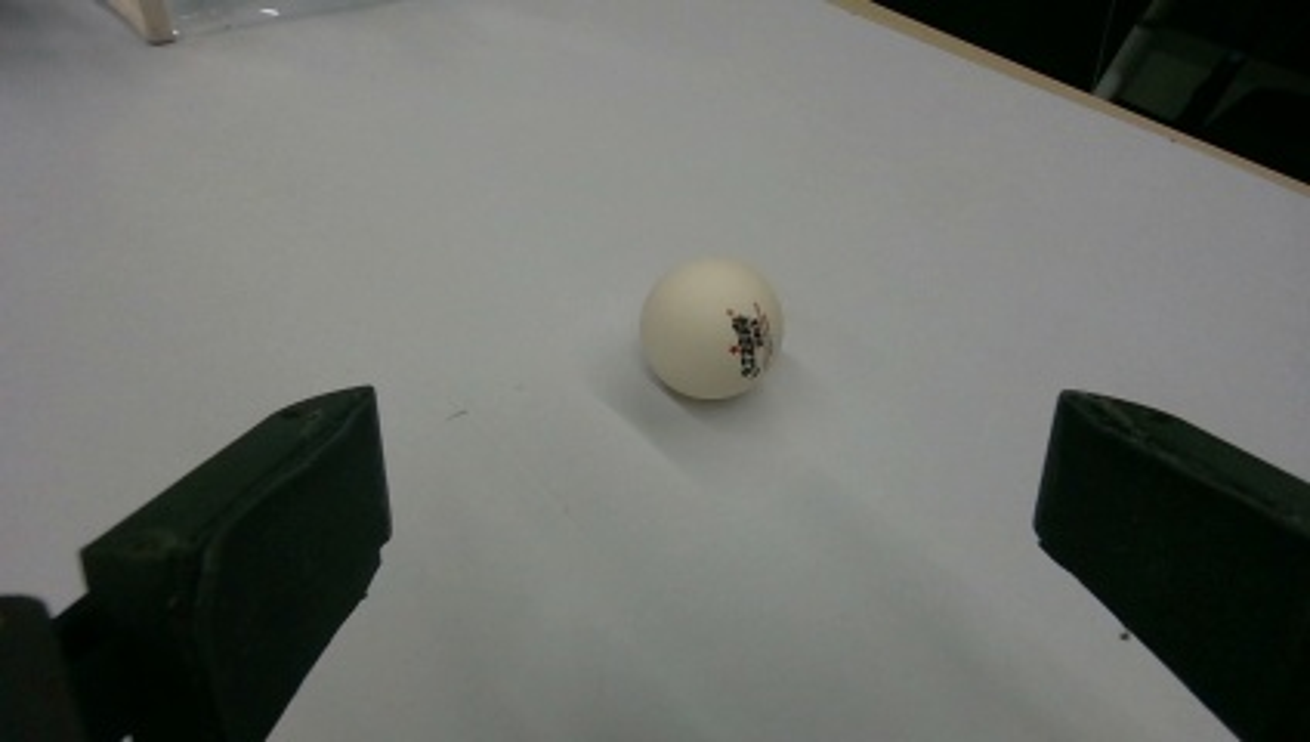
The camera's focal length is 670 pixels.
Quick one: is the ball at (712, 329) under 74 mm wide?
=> Yep.
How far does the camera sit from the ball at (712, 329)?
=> 169 mm.
